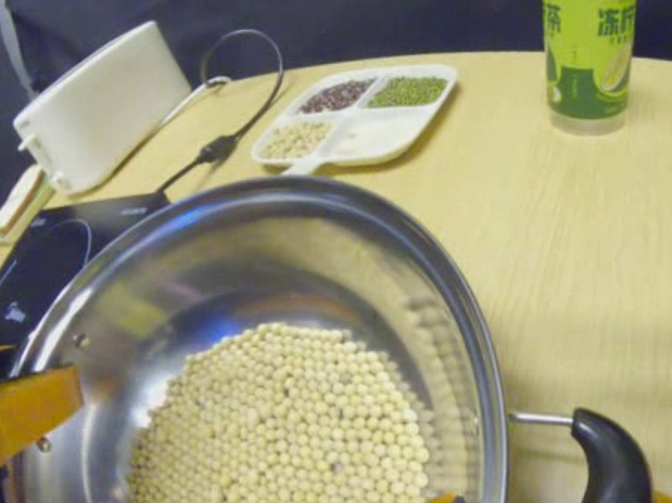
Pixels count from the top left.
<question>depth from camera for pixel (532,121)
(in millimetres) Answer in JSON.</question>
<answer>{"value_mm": 347}</answer>
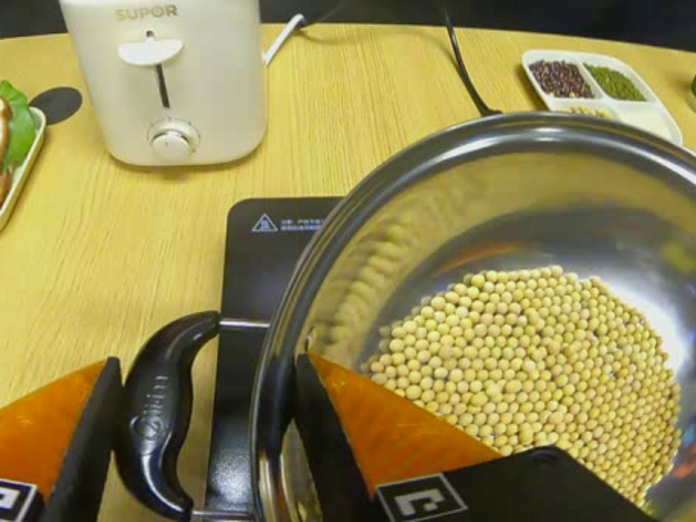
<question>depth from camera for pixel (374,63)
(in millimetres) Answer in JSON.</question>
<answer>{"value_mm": 423}</answer>
